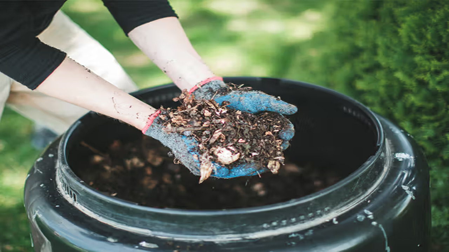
Question: Need the farther of the pink glove cuff at 205,82 and the handful of compost from the camera. Reply in plain English.
Answer: The pink glove cuff is the more distant one.

Question: Based on this photo, what's the distance between the pink glove cuff at 205,82 and the handful of compost at 221,137? Reply in plain English.
Answer: approx 16.4 cm

Question: How long is the handful of compost, measured along its longest visible side? Reply in plain English.
Answer: Roughly 21.6 cm at its longest.

